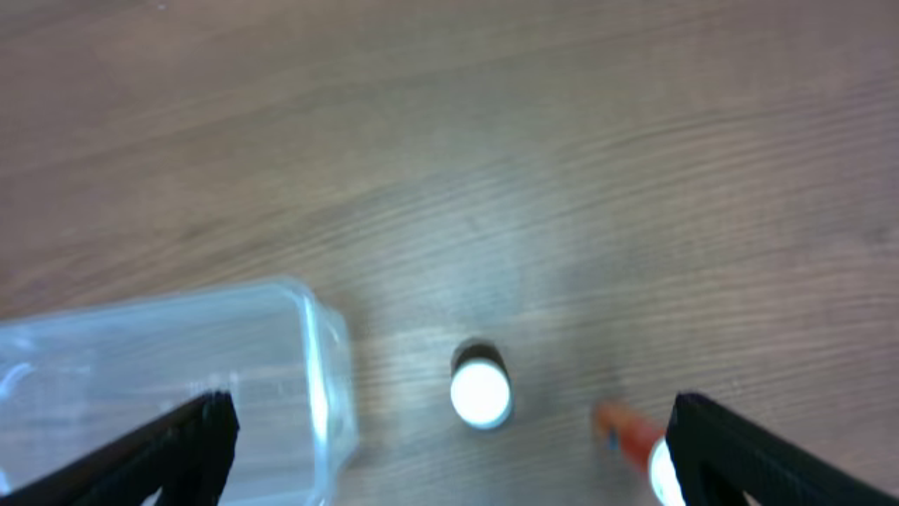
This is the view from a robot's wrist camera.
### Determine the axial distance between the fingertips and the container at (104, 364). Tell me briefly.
9 inches along the approach axis.

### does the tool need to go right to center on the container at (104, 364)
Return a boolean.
False

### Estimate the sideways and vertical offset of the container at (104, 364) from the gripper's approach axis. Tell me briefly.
You'd move 11 inches to the left and 6 inches down.

